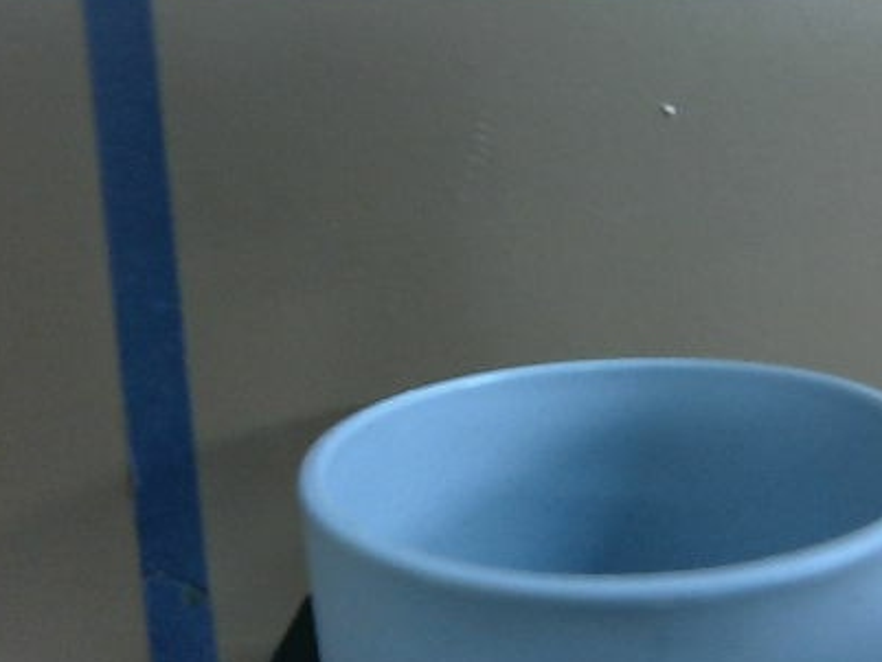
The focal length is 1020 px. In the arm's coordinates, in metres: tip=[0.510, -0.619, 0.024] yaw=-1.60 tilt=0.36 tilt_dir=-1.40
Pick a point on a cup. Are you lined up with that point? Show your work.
Cup: at (648, 494)
Where the gripper would land: (557, 574)
Offset right in the picture ≈ 0.007 m
Offset up in the picture ≈ 0.019 m
Picture right, in the arm's axes = (cos(yaw), sin(yaw)) = (cos(-1.60), sin(-1.60)) = (-0.029, -1.000)
Picture up, in the arm's axes = (-sin(yaw), cos(yaw)) = (1.000, -0.029)
Move = offset right × picture right + offset up × picture up = 0.007 × (-0.029, -1.000) + 0.019 × (1.000, -0.029) = (0.019, -0.008) m
New position = tip + move = (0.510, -0.619) + (0.019, -0.008) = (0.529, -0.627) m
Length of the move = √(0.019² + (-0.008)²) = 0.021 m
Lined up (within 0.02 m)? 0.021 ≥ 0.02, so no
